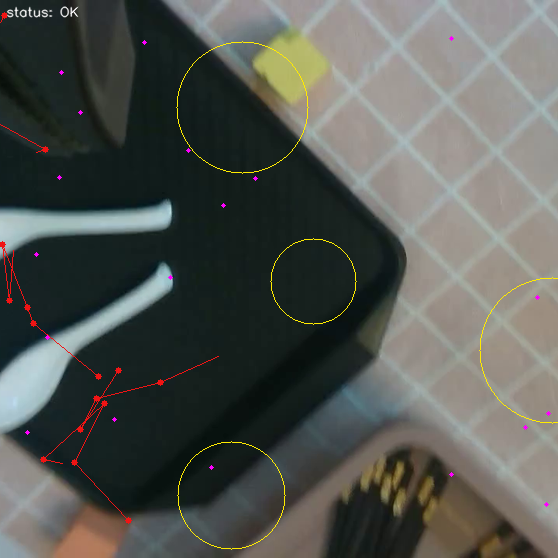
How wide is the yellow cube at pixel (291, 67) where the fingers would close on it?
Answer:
36mm
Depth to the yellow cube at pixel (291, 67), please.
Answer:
422mm
